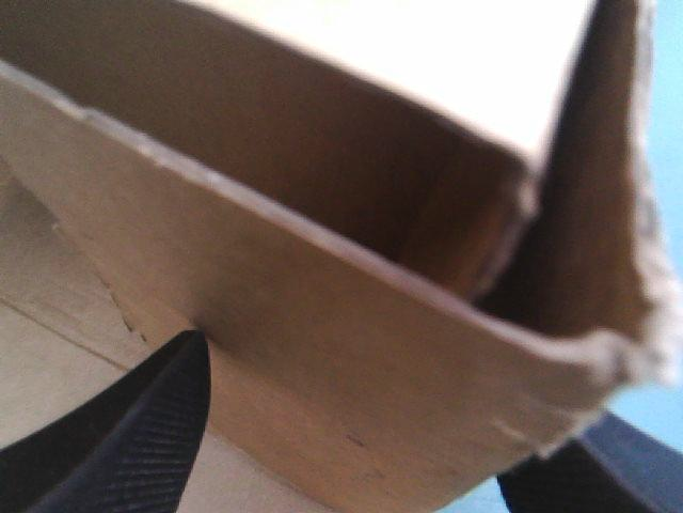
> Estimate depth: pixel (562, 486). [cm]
8.2 cm.
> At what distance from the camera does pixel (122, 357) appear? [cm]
22.9 cm.
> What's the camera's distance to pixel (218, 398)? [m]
0.158 m.
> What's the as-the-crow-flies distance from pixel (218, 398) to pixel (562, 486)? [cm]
10.4 cm.
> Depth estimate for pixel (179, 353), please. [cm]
10.4 cm.
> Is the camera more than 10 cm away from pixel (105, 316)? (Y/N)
Y.
